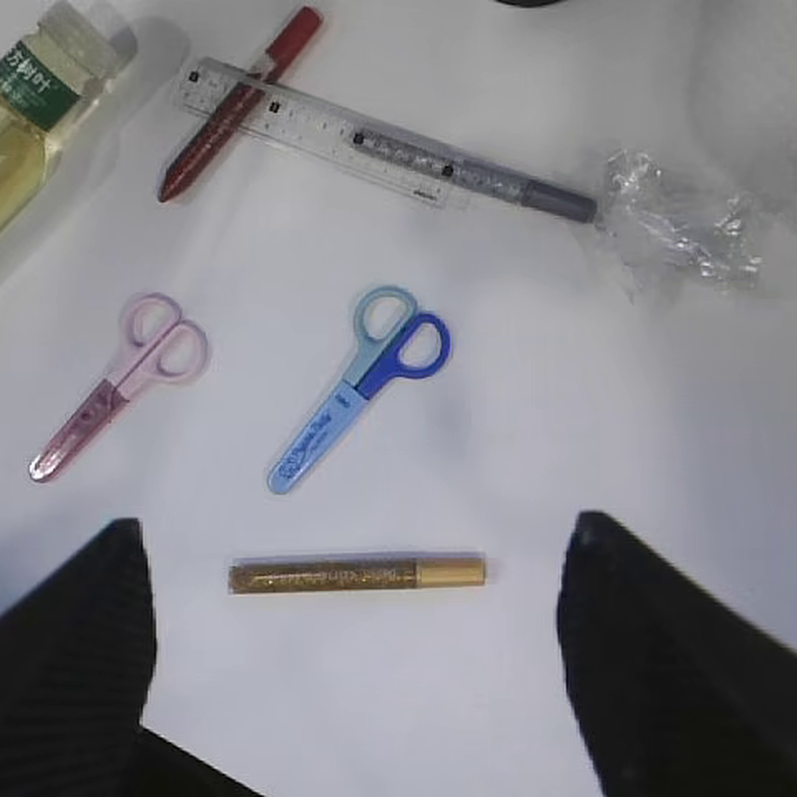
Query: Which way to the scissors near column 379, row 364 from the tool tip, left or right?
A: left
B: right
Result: B
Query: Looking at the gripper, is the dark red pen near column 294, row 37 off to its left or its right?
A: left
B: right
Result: A
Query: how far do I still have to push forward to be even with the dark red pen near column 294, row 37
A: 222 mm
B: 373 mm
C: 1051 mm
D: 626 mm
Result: B
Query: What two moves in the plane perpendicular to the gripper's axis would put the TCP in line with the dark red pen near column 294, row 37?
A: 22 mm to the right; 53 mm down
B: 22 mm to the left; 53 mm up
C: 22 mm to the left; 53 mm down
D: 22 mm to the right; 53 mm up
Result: B
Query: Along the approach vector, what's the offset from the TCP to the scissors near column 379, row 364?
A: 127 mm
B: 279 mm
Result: B
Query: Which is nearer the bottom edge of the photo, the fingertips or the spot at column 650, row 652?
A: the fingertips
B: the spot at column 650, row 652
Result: B
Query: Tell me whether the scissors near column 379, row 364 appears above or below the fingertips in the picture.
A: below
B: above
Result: B
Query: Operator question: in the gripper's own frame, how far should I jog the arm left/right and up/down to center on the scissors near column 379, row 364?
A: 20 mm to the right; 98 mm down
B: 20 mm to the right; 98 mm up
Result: A
